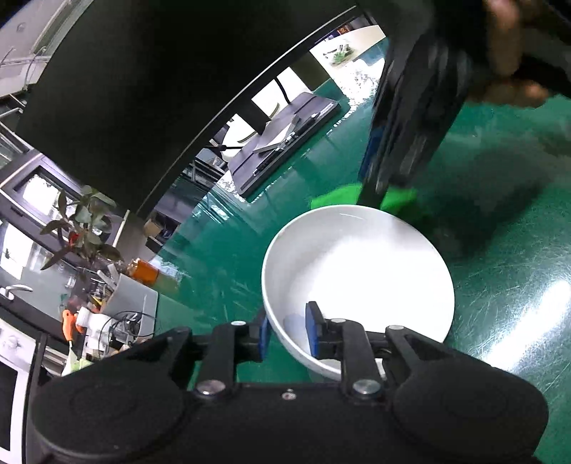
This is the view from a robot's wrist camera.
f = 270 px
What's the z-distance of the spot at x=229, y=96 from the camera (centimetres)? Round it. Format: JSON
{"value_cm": 35}
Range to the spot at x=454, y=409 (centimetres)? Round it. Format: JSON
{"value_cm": 4}
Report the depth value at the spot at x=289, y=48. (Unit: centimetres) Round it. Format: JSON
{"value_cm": 33}
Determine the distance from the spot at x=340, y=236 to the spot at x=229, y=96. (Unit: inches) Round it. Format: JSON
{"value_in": 12}
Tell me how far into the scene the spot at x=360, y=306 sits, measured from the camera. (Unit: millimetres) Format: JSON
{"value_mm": 160}
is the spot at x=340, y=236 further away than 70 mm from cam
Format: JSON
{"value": true}
